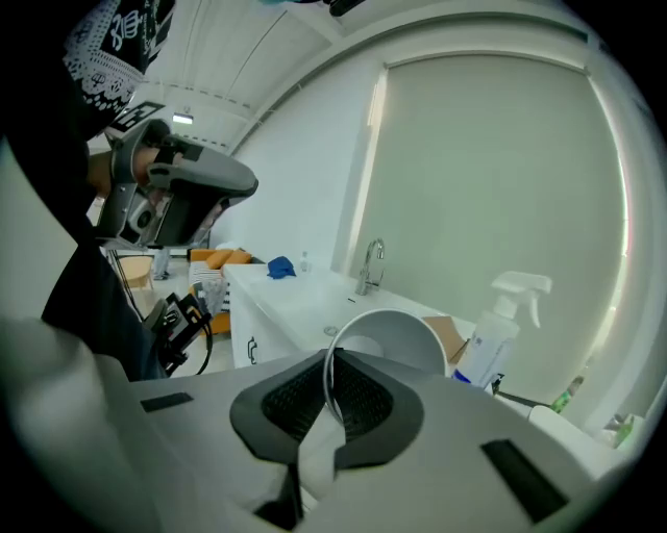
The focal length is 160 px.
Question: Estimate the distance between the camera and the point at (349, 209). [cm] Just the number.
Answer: 88.9

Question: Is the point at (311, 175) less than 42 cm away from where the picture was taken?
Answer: no

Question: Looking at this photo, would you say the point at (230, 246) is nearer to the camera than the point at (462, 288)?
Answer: no

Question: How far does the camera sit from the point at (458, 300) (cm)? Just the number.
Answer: 62.1

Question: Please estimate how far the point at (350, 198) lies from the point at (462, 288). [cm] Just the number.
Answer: 76.5

